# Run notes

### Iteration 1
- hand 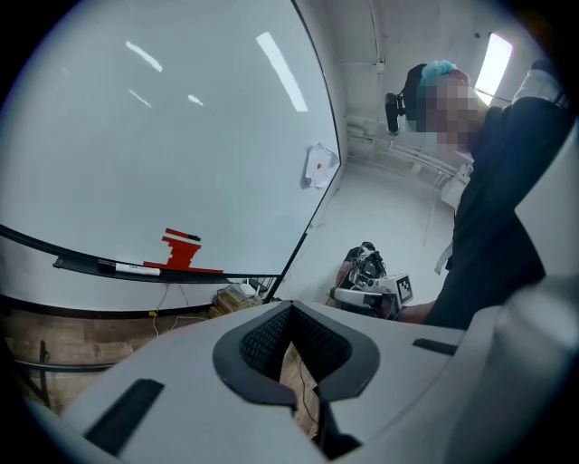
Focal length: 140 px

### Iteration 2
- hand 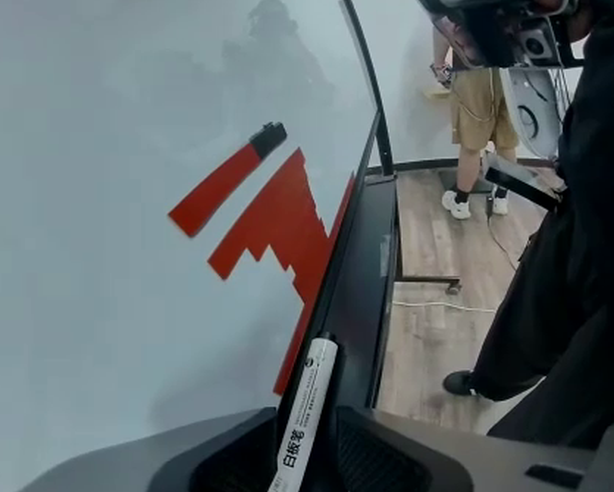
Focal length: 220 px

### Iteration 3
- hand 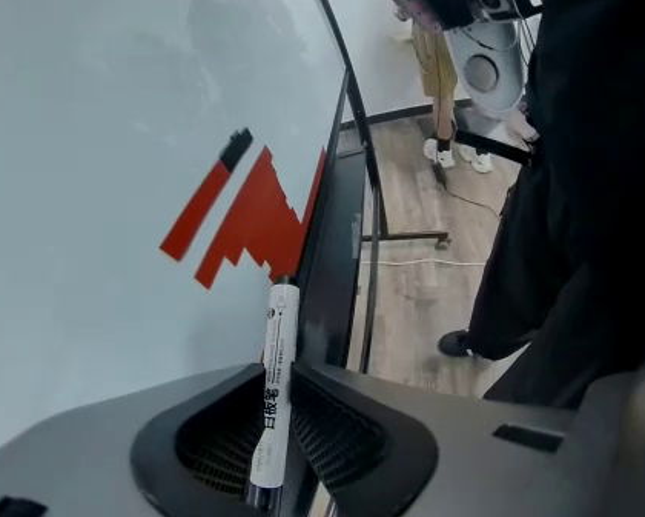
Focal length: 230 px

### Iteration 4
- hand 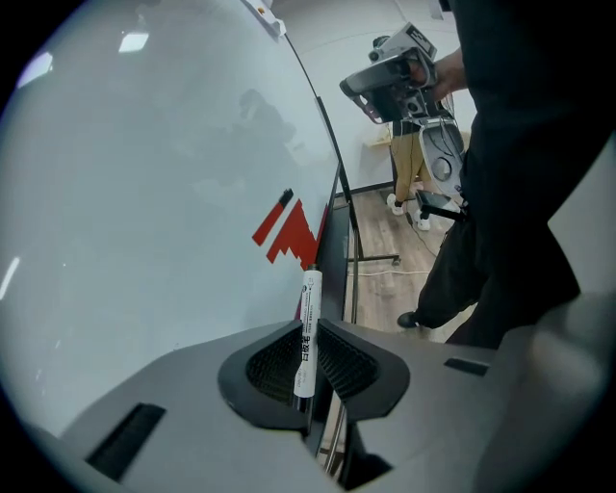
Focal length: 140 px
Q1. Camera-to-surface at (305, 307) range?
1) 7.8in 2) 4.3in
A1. 2

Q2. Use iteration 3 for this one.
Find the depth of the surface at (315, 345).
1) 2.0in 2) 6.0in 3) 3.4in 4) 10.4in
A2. 2

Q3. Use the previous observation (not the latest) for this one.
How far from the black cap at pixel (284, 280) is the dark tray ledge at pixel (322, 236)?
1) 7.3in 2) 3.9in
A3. 2

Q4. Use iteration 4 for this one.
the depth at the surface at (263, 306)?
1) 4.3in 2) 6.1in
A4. 1

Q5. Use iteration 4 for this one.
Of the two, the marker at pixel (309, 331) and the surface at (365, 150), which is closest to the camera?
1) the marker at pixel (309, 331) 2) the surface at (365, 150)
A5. 1

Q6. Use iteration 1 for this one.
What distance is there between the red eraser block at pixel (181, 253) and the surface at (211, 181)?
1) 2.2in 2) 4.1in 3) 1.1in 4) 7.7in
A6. 4

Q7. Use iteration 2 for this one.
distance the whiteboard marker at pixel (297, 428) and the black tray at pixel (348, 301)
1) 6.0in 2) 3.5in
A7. 2

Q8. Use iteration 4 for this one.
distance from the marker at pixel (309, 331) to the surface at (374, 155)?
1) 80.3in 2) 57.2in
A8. 1

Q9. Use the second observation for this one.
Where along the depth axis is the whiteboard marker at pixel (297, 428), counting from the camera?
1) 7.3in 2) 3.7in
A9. 2

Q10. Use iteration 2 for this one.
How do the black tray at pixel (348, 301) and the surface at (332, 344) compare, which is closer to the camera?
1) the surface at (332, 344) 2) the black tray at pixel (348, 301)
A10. 1

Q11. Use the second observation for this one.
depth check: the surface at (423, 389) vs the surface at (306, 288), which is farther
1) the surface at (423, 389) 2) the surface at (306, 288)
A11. 1

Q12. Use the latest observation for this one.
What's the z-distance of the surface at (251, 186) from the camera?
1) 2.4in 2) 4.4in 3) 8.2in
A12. 2

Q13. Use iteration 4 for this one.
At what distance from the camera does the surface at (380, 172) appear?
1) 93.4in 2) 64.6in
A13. 2

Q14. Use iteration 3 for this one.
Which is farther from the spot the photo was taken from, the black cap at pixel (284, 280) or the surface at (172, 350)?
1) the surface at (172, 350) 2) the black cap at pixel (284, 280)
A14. 2

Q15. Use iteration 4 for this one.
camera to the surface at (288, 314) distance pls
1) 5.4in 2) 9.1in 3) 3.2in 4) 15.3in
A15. 1

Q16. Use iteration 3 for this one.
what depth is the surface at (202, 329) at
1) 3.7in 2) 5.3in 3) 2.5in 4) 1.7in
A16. 1

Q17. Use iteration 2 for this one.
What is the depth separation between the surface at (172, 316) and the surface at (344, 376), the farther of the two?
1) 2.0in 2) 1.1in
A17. 1

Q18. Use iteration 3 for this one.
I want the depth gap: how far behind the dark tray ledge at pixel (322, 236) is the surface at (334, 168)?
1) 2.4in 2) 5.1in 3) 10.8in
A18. 1

